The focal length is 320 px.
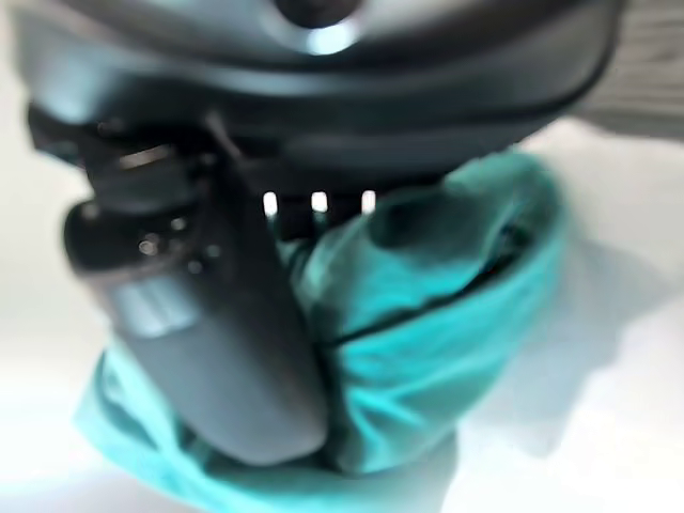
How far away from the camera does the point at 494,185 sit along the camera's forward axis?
0.103 m

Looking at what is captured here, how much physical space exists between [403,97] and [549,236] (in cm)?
7.9

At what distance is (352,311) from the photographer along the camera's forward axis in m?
0.088

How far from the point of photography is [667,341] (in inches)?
5.82

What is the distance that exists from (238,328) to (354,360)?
3.7cm

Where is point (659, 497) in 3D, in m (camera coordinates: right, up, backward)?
(0.150, -0.108, -0.147)

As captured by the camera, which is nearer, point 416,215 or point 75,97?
point 75,97

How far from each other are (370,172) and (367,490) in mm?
93

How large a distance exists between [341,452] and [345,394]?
21mm

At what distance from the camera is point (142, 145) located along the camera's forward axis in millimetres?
55

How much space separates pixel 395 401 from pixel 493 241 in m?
0.051

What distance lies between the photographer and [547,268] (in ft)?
0.360

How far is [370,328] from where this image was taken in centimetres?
8.8

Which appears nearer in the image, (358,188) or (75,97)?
(75,97)

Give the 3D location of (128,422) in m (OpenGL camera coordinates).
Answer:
(-0.068, -0.050, -0.104)

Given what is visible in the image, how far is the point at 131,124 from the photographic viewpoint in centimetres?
5.3

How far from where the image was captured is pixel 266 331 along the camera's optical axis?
64 millimetres

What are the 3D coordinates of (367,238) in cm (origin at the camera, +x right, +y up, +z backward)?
(0.7, 0.8, -9.1)

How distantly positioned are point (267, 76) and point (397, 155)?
0.089ft

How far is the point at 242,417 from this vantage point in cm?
7.0
